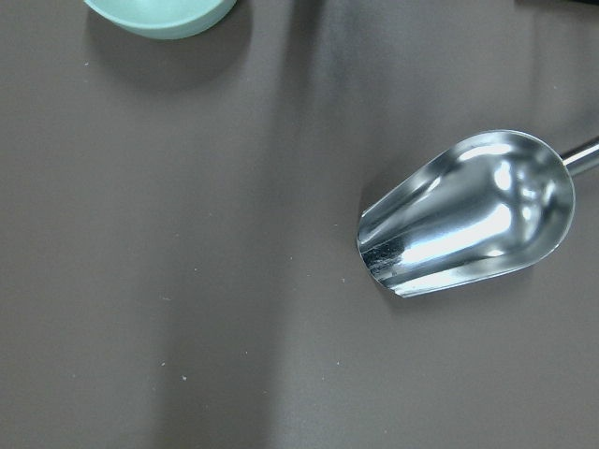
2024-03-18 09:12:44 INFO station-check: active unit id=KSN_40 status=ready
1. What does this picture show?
An empty shiny metal scoop lies on a plain grey surface, with part of a pale green bowl at the top left and a bit of something black at the top right edge.
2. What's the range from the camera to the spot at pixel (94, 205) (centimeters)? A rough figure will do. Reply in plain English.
About 34 cm from the camera.
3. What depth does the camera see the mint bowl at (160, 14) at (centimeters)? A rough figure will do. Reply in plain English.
The depth is 35 cm.
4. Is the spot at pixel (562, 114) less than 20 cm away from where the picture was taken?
nope
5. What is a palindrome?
A palindrome is a word or phrase that reads the same forwards and backwards, such as "level".
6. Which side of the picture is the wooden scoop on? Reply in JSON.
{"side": "right", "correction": "The scoop is shiny metal, not wooden."}
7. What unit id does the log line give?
KSN_40
